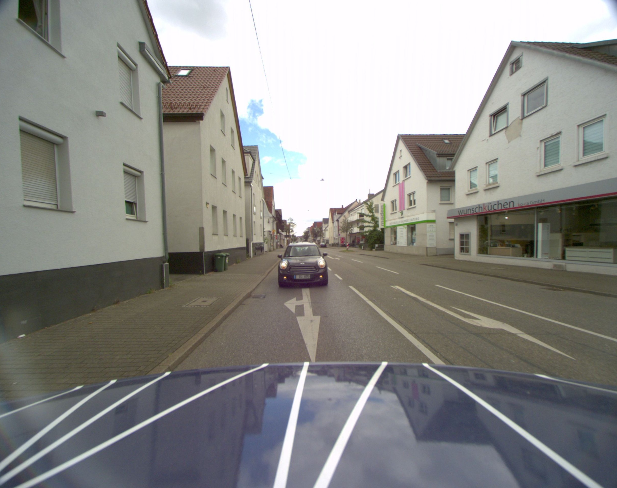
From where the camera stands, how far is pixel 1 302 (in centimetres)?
338

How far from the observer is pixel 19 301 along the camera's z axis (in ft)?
11.8

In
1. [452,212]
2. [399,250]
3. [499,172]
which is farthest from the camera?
[399,250]

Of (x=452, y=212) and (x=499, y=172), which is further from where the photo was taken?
(x=452, y=212)

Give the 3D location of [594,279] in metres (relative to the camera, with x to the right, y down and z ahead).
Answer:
(10.01, 1.24, 8.16)

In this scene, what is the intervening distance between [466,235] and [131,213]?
1869cm

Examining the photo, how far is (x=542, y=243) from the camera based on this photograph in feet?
35.7

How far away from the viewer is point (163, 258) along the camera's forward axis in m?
7.39

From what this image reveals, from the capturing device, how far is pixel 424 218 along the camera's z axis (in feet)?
67.7

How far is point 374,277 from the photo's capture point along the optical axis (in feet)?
32.7

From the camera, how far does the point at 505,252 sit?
13302 millimetres

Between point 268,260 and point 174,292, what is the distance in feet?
41.3

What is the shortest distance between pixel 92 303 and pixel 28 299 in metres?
1.24

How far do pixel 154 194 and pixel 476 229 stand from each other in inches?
676

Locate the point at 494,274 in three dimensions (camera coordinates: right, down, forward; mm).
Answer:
(8072, 1348, 10064)

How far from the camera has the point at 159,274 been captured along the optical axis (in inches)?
286

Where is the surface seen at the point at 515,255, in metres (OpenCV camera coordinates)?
(11.48, 0.64, 12.89)

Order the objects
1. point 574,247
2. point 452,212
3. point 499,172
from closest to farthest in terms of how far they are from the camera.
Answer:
1. point 574,247
2. point 499,172
3. point 452,212

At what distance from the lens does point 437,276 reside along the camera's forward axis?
10.3 meters

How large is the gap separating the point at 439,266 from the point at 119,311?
48.2 feet

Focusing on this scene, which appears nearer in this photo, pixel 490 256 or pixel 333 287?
pixel 333 287

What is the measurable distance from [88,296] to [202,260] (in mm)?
5747

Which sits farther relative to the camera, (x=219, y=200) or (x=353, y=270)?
(x=219, y=200)
